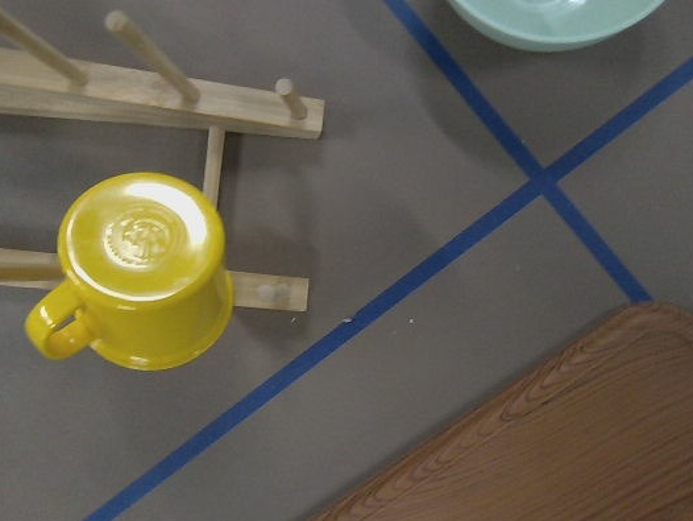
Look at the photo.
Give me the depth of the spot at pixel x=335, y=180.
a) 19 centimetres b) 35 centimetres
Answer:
b
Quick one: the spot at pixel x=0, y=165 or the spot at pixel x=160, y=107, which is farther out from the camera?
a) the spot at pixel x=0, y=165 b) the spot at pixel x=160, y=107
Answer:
a
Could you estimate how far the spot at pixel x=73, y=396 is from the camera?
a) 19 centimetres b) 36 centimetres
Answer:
b
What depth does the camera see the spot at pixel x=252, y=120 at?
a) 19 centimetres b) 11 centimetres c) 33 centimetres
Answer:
c
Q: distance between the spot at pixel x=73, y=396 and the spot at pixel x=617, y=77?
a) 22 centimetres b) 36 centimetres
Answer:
b
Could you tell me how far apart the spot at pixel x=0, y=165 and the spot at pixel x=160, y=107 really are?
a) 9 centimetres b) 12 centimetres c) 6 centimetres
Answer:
b
